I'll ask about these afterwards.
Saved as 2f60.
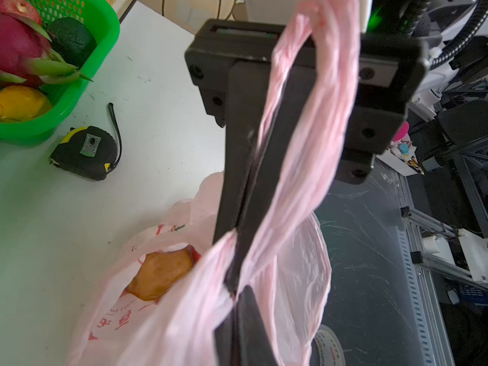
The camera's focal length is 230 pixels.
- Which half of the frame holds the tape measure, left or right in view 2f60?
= left
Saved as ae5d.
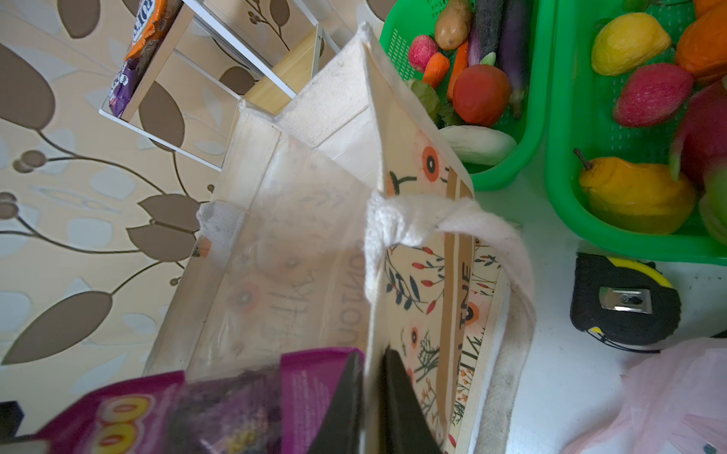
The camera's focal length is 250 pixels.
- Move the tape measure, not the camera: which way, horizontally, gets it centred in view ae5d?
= left
